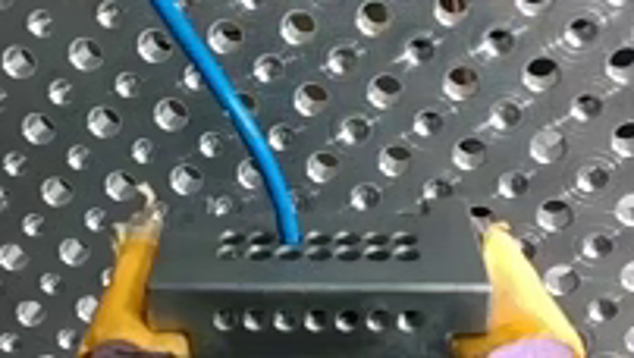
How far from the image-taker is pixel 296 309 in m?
0.114

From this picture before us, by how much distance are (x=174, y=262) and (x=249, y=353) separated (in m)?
0.015

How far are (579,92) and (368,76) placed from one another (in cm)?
5.3

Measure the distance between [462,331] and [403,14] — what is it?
13.7 centimetres

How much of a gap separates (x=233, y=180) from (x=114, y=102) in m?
0.040

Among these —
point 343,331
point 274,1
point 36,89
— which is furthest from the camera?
point 36,89

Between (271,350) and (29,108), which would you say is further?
(29,108)

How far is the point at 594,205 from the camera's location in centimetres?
25.3

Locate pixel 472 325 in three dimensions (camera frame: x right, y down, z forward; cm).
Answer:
(1.9, 1.8, 11.5)

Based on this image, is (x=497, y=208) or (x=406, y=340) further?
(x=497, y=208)

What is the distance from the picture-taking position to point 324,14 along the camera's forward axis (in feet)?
0.792

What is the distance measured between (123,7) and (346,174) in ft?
0.246

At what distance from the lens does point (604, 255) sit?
0.259m

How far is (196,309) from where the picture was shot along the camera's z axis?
0.377 feet

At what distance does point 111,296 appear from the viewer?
0.401 ft

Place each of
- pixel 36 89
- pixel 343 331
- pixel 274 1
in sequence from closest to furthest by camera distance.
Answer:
pixel 343 331 → pixel 274 1 → pixel 36 89

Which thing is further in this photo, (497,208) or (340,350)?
(497,208)

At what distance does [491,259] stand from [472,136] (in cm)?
12.7

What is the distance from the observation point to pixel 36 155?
27.2 cm

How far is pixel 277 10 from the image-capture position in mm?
243

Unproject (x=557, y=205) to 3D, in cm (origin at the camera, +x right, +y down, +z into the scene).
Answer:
(6.5, 0.7, 25.7)

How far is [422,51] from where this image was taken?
0.245m

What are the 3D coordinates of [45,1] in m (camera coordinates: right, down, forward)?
(-0.073, -0.048, 0.251)
